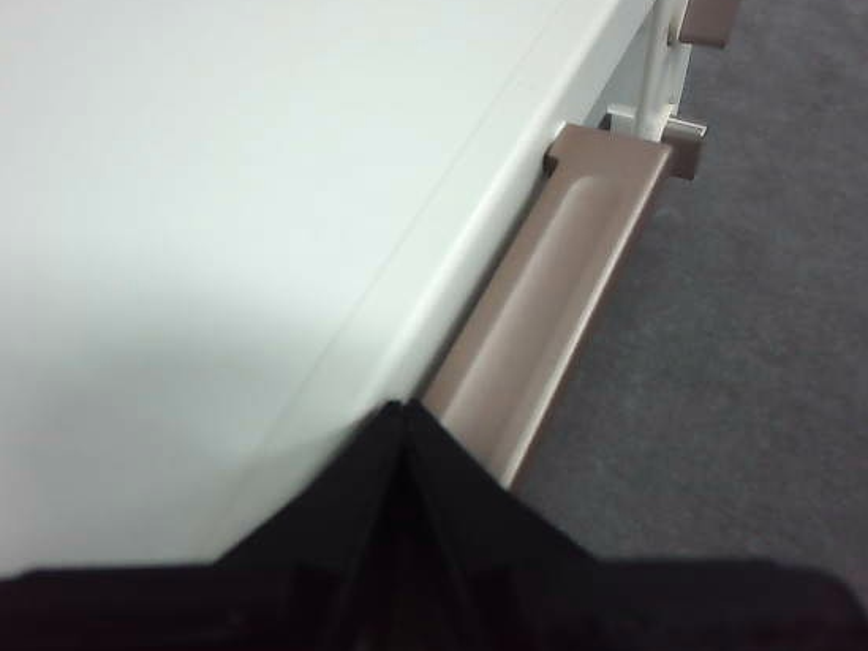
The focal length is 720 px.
1. Verify: TCP axis passes within 1.5 centimeters of the handle.
No
2. if the hand moves 5 centimeters straight ahead, does it still fall short of the handle
No
